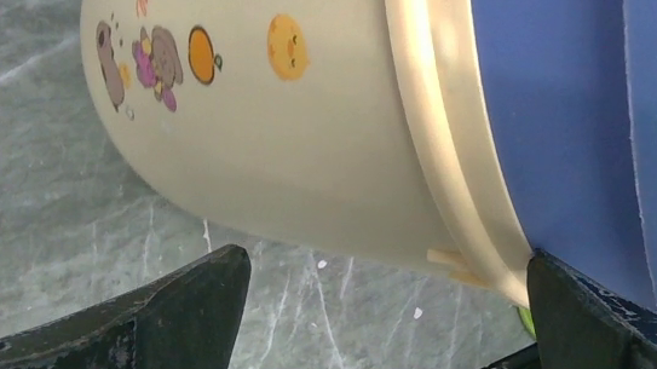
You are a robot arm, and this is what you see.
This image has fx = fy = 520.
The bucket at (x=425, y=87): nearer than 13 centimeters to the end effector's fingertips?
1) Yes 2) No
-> 1
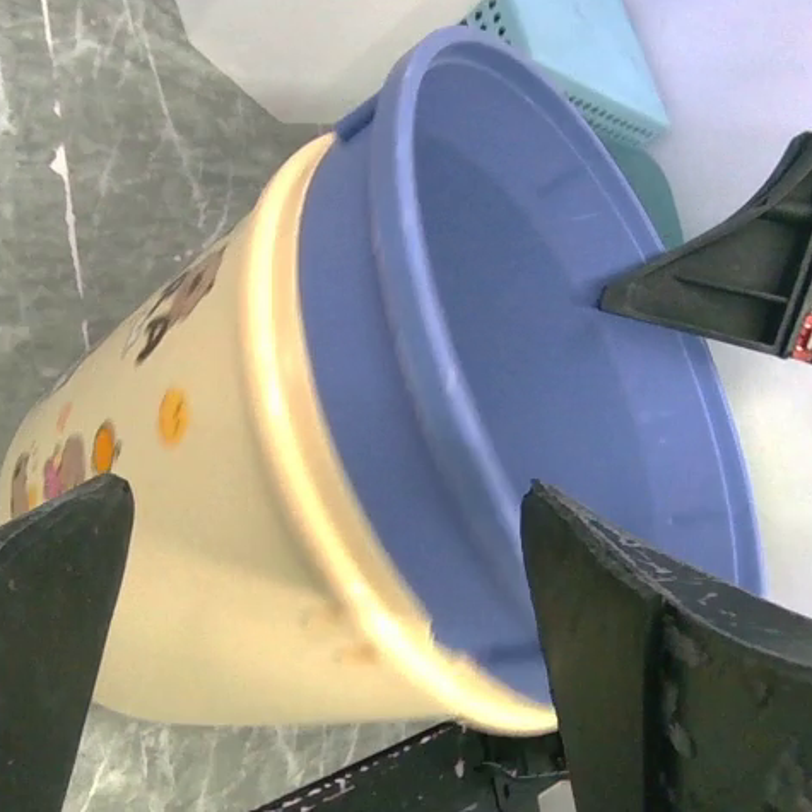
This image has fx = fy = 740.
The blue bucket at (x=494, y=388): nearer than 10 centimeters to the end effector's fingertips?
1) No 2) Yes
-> 1
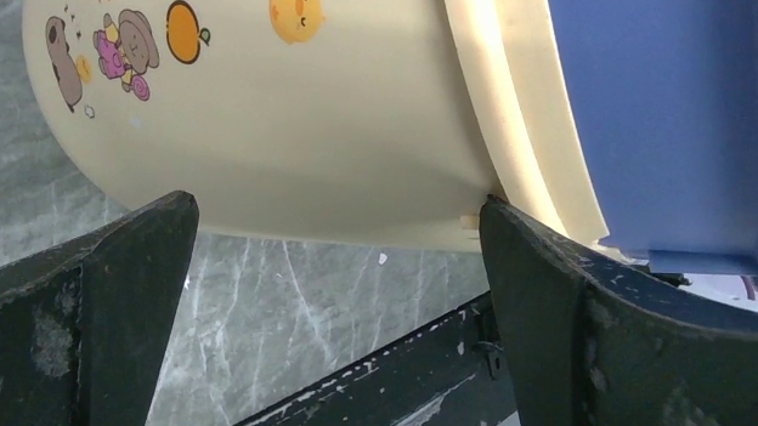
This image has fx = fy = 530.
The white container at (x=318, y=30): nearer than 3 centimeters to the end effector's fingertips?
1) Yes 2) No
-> 2
